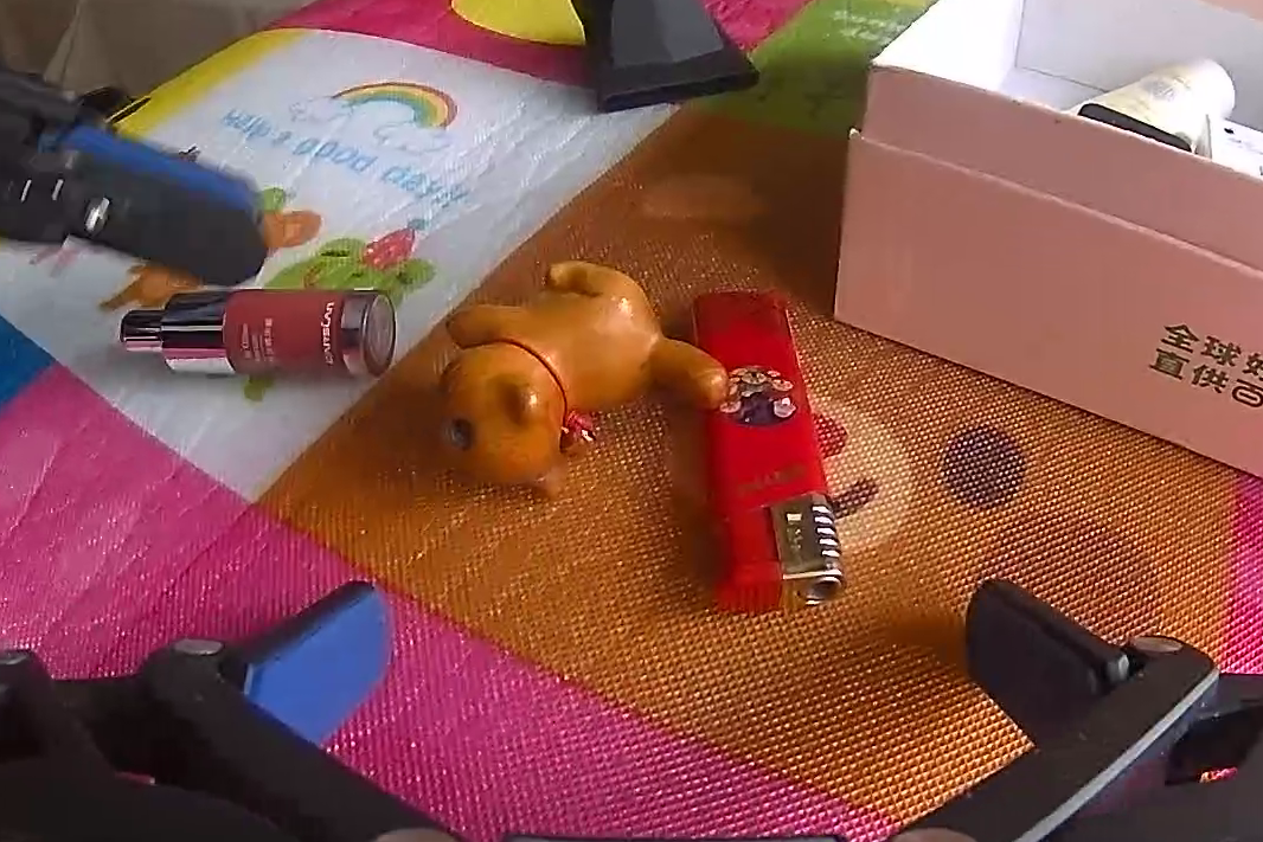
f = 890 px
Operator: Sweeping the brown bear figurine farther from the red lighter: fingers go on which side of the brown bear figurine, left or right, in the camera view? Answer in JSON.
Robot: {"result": "right"}
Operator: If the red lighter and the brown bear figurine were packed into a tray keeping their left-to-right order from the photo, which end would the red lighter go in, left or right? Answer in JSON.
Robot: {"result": "right"}
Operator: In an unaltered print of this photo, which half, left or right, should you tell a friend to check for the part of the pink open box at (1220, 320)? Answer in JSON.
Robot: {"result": "right"}
